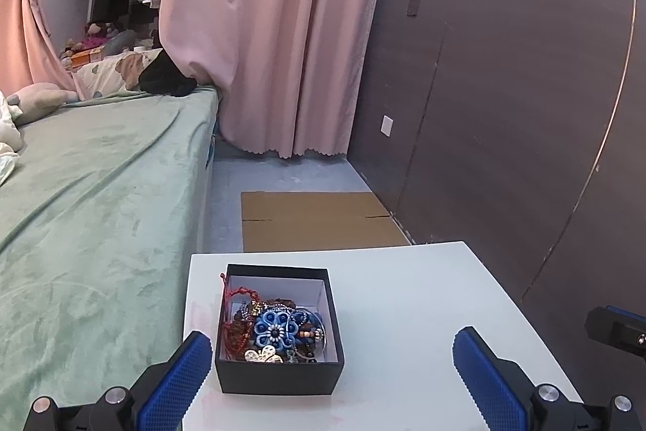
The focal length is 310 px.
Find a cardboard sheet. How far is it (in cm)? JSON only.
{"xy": [278, 221], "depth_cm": 125.8}
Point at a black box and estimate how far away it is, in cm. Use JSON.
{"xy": [306, 287], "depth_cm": 32.4}
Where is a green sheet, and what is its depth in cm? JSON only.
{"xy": [99, 195], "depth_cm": 45.2}
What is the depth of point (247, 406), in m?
0.237
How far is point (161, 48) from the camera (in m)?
1.192
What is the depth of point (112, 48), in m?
1.321
